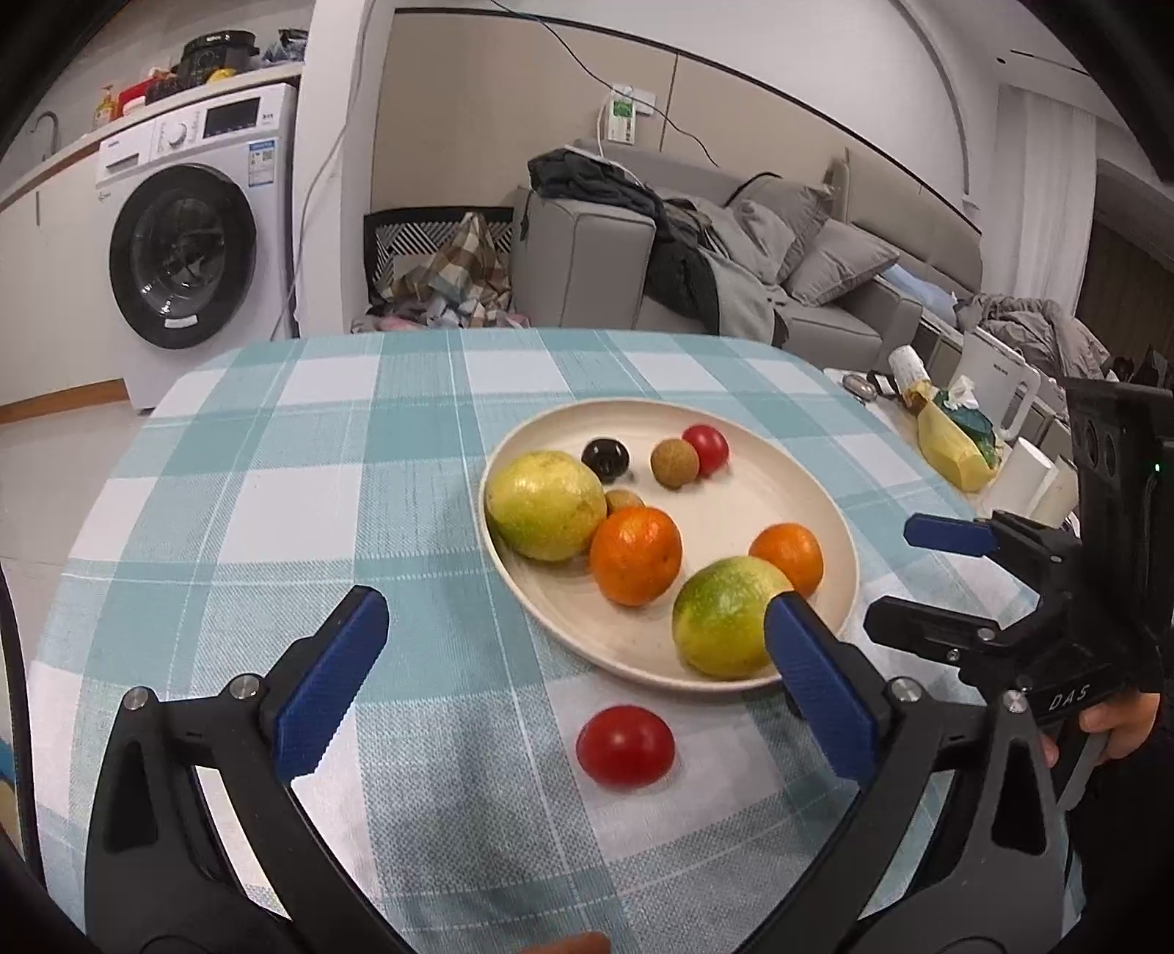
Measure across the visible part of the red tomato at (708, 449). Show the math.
Physical size ≈ 3.2 cm
Opposite edges: (697, 423), (718, 471)
Size in the image = √((718 - 697)² + (471 - 423)²) = 52 px
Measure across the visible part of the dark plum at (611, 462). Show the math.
Physical size ≈ 2.7 cm
Opposite edges: (591, 441), (624, 475)
Size in the image = √((624 - 591)² + (475 - 441)²) = 47 px
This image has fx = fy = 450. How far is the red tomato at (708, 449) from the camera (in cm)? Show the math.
Distance = focal length · physical size / size in the image = 450 · 3.2 / 52 = 27.7 cm
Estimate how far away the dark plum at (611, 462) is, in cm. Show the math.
Distance = focal length · physical size / size in the image = 450 · 2.7 / 47 = 25.9 cm
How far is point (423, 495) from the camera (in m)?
0.23
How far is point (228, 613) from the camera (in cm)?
14.8
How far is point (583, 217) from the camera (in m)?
0.82
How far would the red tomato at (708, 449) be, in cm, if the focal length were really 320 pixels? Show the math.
Distance = focal length · physical size / size in the image = 320 · 3.2 / 52 = 19.7 cm
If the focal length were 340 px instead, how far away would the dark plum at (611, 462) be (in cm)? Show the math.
Distance = focal length · physical size / size in the image = 340 · 2.7 / 47 = 19.5 cm
